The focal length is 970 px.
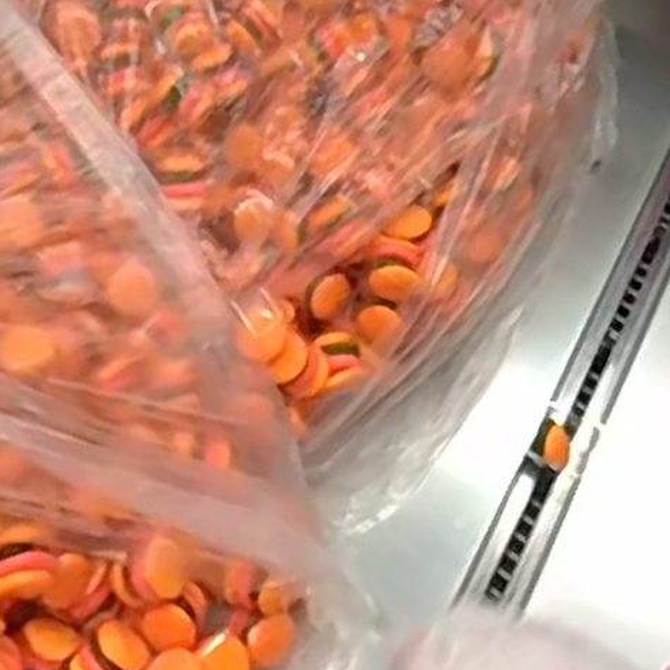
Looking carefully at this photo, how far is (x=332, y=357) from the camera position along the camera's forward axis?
0.561 m

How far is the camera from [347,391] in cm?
57.7

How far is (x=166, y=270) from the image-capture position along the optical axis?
51.9cm

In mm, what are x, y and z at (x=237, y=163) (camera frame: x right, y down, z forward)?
(-60, -106, 586)

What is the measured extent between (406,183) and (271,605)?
0.242m

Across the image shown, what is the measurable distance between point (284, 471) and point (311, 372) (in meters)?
0.055

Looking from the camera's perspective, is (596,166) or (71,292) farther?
(596,166)

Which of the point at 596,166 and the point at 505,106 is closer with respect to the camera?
the point at 505,106

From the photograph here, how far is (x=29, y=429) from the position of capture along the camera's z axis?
447mm

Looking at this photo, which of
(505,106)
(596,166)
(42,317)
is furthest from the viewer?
(596,166)

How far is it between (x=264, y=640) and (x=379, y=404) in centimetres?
15.1

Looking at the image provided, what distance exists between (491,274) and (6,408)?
29.0 centimetres

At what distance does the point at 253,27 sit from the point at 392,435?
26.4cm

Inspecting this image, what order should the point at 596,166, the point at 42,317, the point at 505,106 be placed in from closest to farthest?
the point at 42,317
the point at 505,106
the point at 596,166

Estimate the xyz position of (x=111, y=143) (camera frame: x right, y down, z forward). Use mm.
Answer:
(-123, -106, 523)

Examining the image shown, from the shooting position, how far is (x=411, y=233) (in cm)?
57.8

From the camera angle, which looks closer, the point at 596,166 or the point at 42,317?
the point at 42,317

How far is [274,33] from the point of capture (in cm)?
57.6

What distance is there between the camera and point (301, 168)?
54.3 cm

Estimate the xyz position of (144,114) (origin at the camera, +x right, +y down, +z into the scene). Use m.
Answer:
(-0.115, -0.133, 0.572)

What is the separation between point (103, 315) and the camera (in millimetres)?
501

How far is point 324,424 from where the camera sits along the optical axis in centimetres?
57.9

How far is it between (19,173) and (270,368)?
0.171m
